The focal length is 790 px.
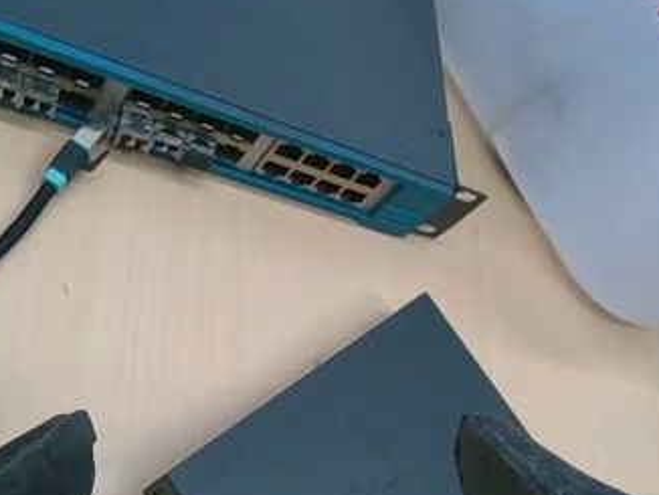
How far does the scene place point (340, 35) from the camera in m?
0.393

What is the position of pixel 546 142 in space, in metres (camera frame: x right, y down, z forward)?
(0.119, -0.056, 0.446)

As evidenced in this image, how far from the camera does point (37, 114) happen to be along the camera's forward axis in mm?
327

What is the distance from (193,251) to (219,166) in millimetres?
46

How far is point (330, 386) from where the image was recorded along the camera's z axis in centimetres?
30.9

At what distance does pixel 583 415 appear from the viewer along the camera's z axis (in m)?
0.416

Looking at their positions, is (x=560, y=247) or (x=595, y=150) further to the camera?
(x=560, y=247)

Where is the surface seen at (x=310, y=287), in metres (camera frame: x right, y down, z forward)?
(-0.009, 0.019, 0.362)

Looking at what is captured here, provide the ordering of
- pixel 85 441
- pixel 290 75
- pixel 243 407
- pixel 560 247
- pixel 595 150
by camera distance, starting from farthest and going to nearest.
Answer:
pixel 560 247 → pixel 595 150 → pixel 290 75 → pixel 243 407 → pixel 85 441

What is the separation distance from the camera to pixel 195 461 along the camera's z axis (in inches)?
10.39

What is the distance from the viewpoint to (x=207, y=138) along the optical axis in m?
0.345

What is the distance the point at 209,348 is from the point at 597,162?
0.232m

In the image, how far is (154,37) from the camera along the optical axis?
0.329 m

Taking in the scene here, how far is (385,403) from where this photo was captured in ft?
1.048

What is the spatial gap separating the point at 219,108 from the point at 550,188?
0.211m

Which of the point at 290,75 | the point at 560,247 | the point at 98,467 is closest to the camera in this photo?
the point at 98,467

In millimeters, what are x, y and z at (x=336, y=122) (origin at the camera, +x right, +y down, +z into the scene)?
(3, -55, 360)

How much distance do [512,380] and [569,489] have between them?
30.9cm

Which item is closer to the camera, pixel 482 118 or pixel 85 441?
pixel 85 441

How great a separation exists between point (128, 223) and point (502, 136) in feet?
0.781

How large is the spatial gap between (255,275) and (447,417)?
0.103 meters

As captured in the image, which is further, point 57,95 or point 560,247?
point 560,247

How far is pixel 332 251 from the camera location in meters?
0.379
